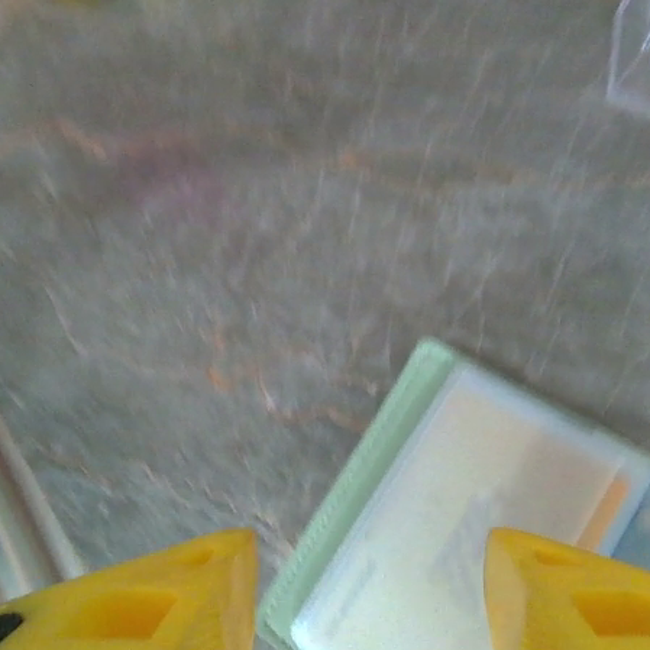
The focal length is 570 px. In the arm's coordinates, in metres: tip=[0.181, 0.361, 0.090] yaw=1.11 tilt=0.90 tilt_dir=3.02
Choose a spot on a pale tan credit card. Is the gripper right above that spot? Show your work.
Pale tan credit card: at (508, 500)
Where the gripper would land: (474, 559)
Offset right in the image ≈ 0.010 m
Offset up in the image ≈ 0.015 m
Image right, in the arm's axes = (cos(yaw), sin(yaw)) = (cos(1.11), sin(1.11)) = (0.445, 0.896)
Image up, in the arm's axes = (-sin(yaw), cos(yaw)) = (-0.896, 0.445)
Move = offset right · image right + offset up · image up = 0.010 · (0.445, 0.896) + 0.015 · (-0.896, 0.445) = (-0.009, 0.016) m
Target = tip + move = (0.181, 0.361) + (-0.009, 0.016) = (0.172, 0.377) m
Length of the move = √((-0.009)² + 0.016²) = 0.018 m
Lined up (within 0.02 m)? 0.018 < 0.02, so yes
